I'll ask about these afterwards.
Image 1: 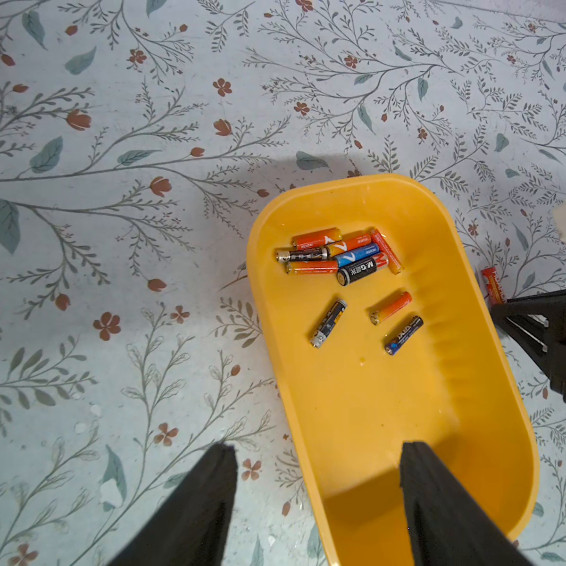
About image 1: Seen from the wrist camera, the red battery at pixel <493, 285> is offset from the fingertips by 0.17 meters to the right.
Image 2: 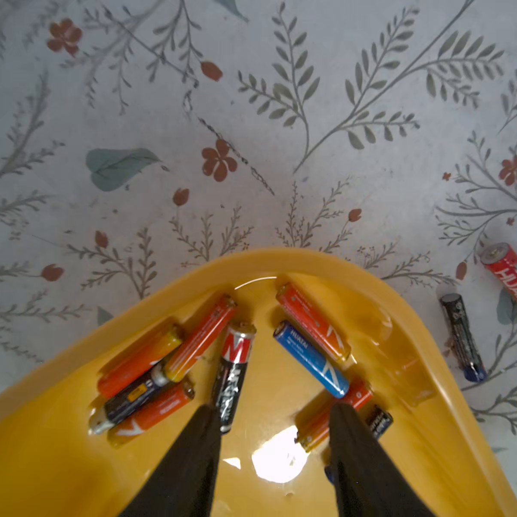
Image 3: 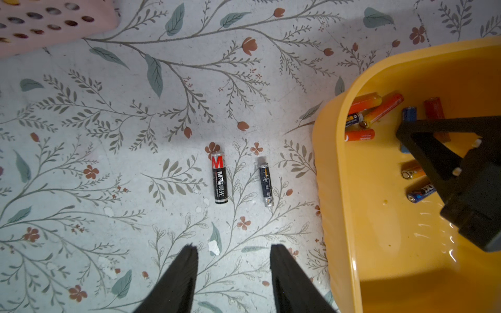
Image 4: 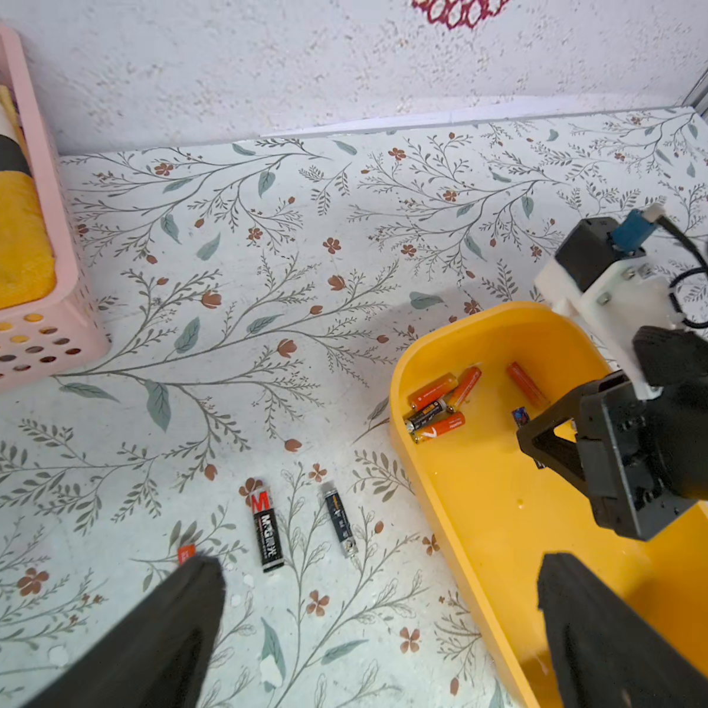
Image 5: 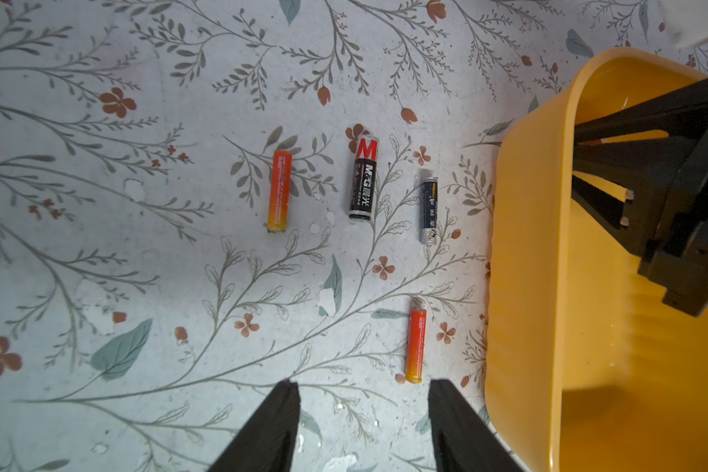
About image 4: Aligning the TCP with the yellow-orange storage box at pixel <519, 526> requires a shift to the right.
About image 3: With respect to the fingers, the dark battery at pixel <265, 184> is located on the right.
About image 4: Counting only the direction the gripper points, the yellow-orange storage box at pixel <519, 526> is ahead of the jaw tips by 0.14 meters.
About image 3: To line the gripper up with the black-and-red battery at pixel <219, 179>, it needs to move 0.02 meters to the left.
